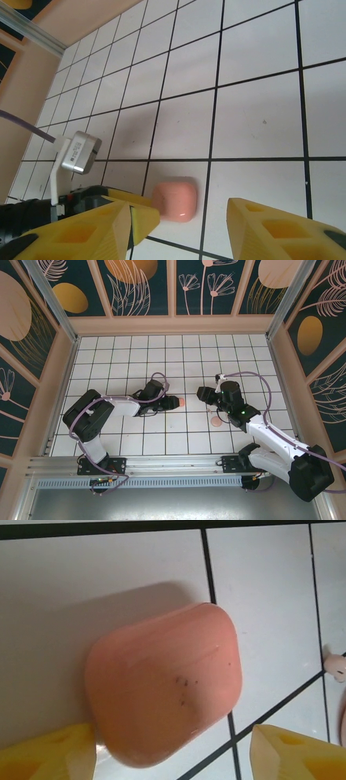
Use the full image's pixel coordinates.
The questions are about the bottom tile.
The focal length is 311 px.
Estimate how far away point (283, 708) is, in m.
0.177
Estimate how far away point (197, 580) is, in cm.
12.9
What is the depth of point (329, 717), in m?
0.219
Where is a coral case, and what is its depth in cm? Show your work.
Location: (163, 683)
Endpoints: (146, 620), (186, 743)
Apparent span = √((186 − 146)² + (743 − 620)²) = 129 px
True span ≈ 4.1 cm
Distance from the camera = focal length × true span / apparent span = 311 × 4.1 / 129 = 9.9 cm
